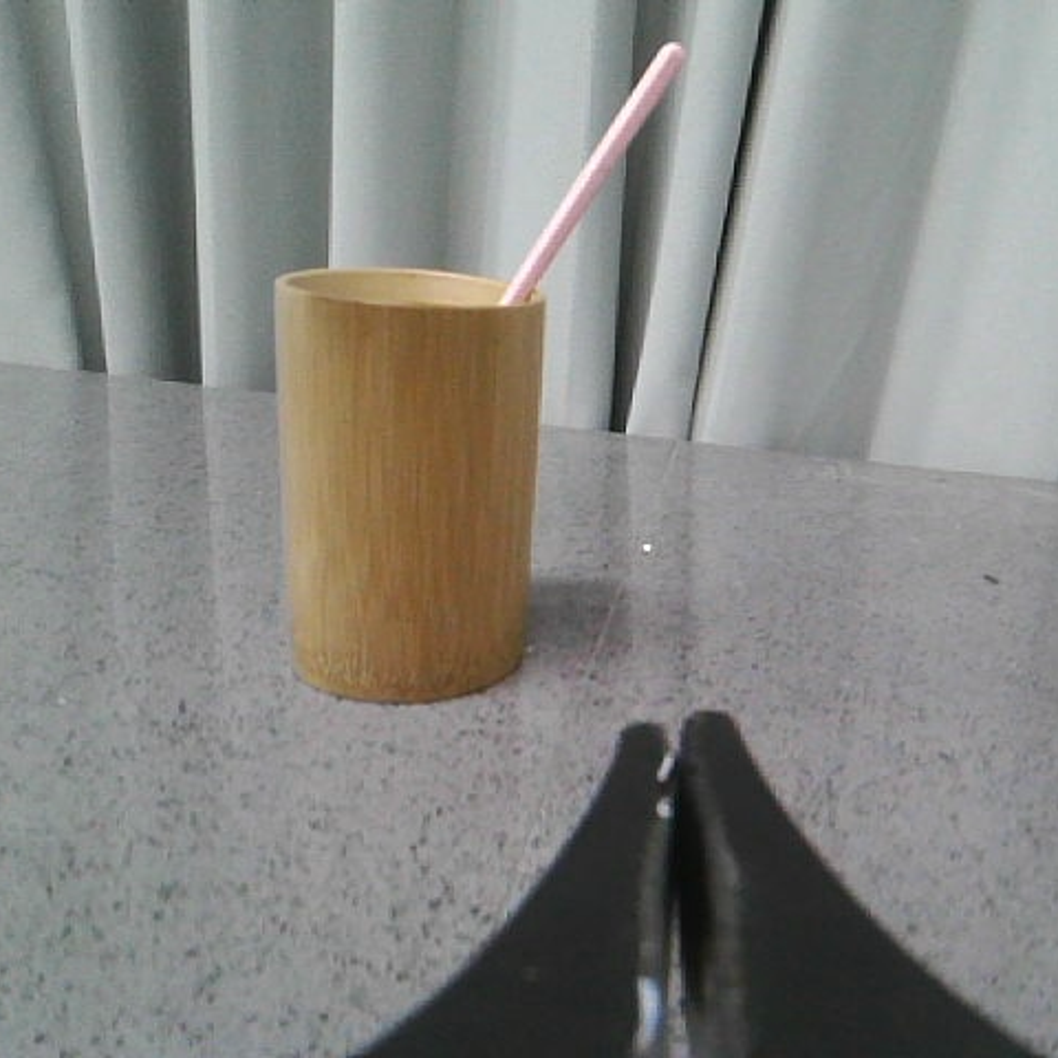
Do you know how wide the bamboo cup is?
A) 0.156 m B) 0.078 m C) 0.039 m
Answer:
B) 0.078 m
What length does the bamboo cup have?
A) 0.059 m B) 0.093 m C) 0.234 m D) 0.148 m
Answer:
D) 0.148 m
